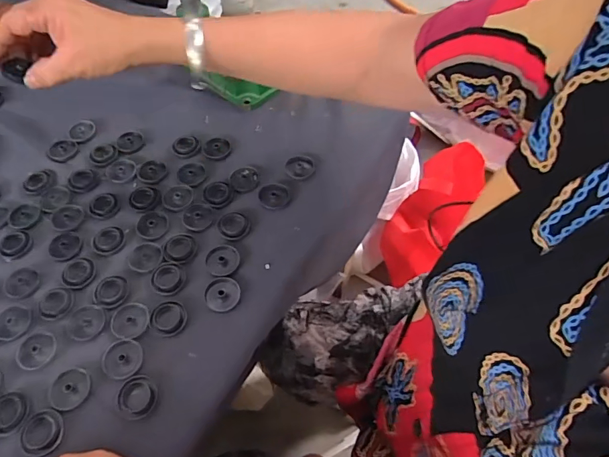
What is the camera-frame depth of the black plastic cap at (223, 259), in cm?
41.9
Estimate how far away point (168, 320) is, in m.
0.39
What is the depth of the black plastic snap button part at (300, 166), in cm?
47.9
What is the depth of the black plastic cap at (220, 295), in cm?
39.7
